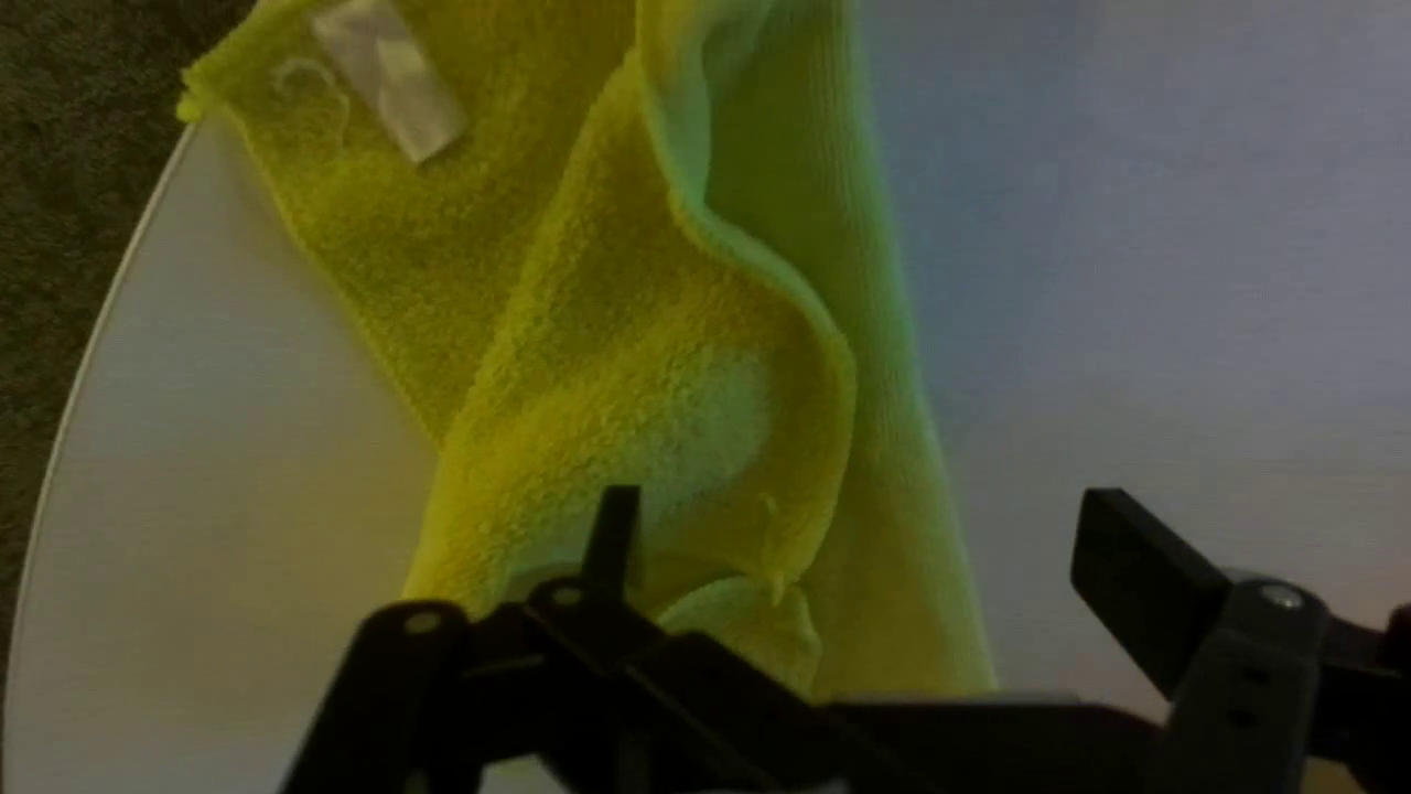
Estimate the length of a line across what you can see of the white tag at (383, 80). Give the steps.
Actual span ≈ 1.8 cm
Opposite edges: (360, 95), (424, 54)
Span in pixels = √((424 - 360)² + (95 - 54)²) = 76 px
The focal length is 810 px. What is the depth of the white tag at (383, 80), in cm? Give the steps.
Distance = focal length × actual span / span in pixels = 810 × 1.8 / 76 = 19.2 cm
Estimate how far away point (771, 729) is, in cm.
8.3
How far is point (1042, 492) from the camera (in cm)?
25.9
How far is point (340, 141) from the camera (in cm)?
19.7
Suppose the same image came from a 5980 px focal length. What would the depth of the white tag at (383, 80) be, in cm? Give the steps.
Distance = focal length × actual span / span in pixels = 5980 × 1.8 / 76 = 141.6 cm
